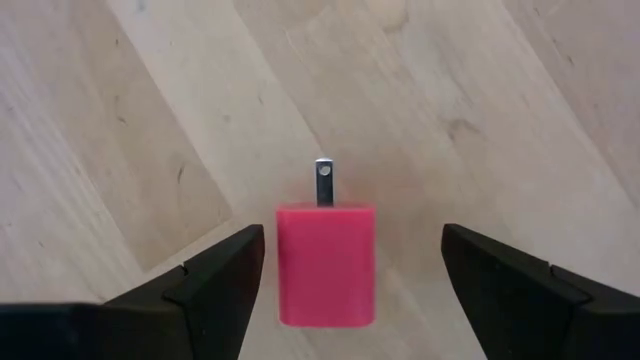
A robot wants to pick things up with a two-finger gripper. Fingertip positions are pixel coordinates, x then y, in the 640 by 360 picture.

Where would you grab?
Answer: [[261, 252], [397, 249]]

